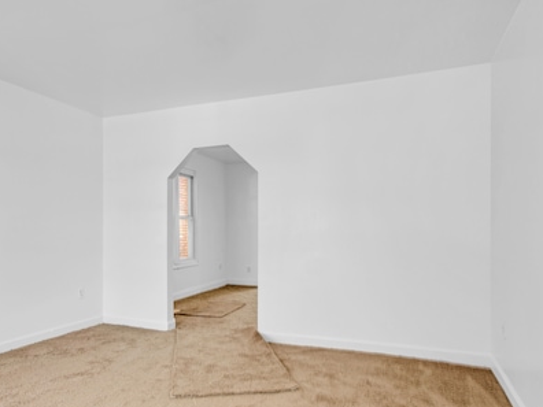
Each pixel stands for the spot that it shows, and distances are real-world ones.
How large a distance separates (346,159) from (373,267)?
1.04m

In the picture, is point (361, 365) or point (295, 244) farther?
point (295, 244)

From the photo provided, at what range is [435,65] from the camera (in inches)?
133

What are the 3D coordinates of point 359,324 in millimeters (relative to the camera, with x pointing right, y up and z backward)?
(819, -1134, -3575)

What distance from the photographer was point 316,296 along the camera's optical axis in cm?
374

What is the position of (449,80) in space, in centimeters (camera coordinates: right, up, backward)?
(151, 104, -345)

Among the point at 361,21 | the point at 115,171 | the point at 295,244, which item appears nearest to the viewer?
the point at 361,21

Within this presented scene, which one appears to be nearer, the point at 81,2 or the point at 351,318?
the point at 81,2

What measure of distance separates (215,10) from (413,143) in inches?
80.1

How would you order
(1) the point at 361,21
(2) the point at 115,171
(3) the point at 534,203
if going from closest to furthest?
(3) the point at 534,203
(1) the point at 361,21
(2) the point at 115,171

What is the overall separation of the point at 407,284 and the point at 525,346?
118 centimetres

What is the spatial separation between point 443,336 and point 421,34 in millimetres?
2414

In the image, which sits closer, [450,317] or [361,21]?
[361,21]

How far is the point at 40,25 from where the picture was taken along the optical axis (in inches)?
102

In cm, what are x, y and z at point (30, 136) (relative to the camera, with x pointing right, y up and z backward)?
(-241, 66, -378)

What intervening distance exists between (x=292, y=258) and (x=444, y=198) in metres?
1.48

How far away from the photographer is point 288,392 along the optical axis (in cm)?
269

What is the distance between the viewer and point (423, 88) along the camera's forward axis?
3526mm

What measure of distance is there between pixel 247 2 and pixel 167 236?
2714 mm

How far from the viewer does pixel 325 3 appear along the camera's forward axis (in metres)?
2.45

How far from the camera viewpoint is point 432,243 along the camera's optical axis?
3397mm

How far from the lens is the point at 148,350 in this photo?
3567mm

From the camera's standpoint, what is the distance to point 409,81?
3573mm
